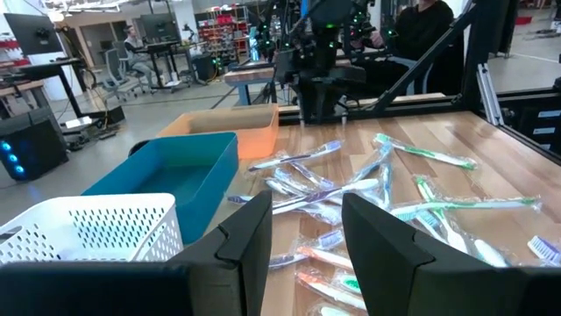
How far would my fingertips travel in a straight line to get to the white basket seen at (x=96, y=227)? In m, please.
The straight-line distance between the gripper tips and the white basket seen at (x=96, y=227) is 0.37 m.
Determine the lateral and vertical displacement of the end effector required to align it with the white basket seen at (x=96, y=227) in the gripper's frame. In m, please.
To line the gripper up with the white basket seen at (x=96, y=227) in its own frame, it should move 0.26 m to the left and 0.15 m down.
